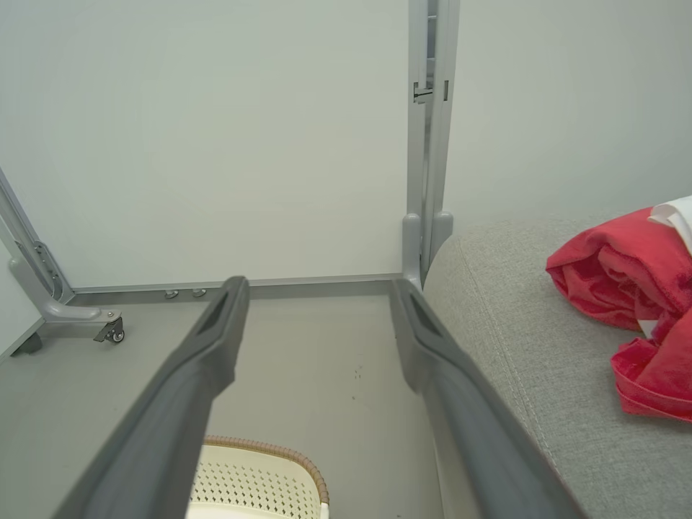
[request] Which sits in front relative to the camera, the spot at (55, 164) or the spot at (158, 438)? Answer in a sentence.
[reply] The spot at (158, 438) sits closer.
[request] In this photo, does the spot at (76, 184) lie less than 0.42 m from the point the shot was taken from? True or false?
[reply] false
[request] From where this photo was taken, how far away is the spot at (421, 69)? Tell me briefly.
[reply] Close to 0.702 m.
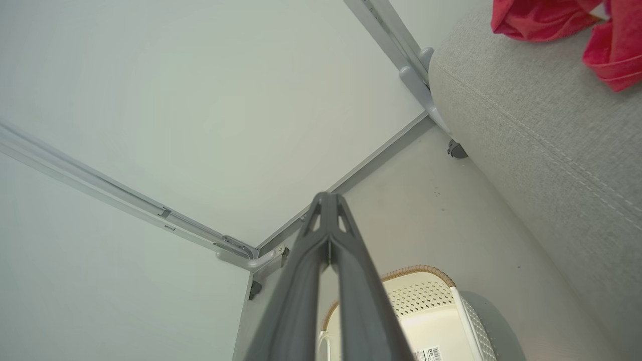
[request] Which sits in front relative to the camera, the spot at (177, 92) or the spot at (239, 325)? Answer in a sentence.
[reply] The spot at (177, 92) sits closer.
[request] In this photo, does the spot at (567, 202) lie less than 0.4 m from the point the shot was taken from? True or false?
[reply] true
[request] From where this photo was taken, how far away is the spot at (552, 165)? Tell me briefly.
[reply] Close to 0.211 m.
